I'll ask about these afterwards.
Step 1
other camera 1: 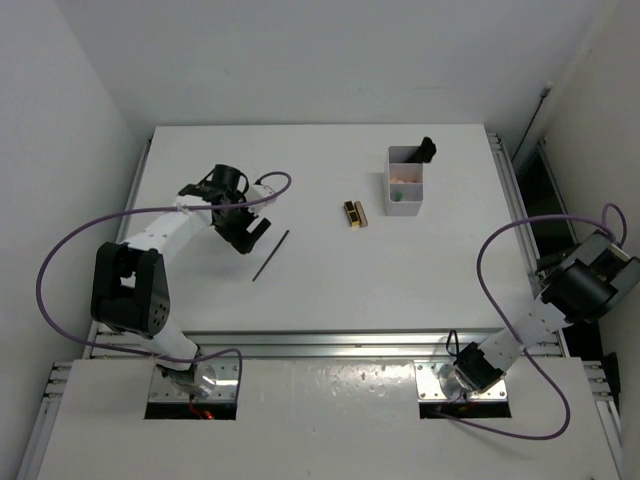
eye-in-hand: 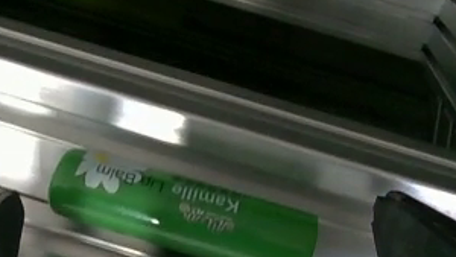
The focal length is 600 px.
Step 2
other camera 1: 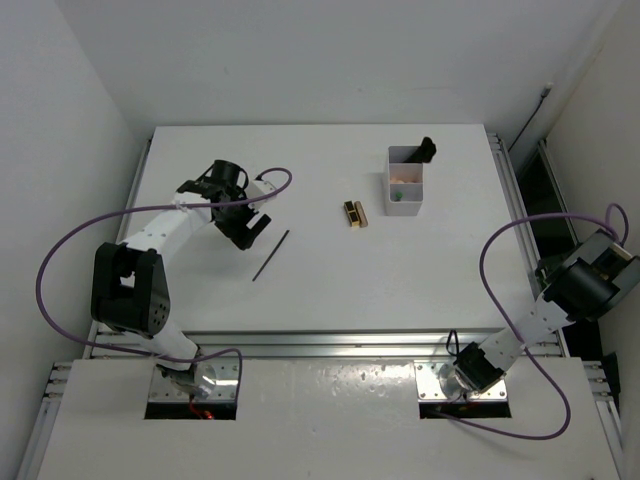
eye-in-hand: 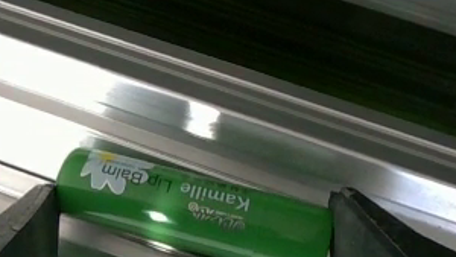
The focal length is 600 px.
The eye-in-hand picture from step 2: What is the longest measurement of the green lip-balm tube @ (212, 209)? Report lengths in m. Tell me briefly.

The longest side of the green lip-balm tube @ (212, 209) is approximately 0.066 meters.

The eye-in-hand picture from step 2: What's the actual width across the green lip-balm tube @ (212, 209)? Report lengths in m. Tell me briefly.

The width across the green lip-balm tube @ (212, 209) works out to 0.018 meters.

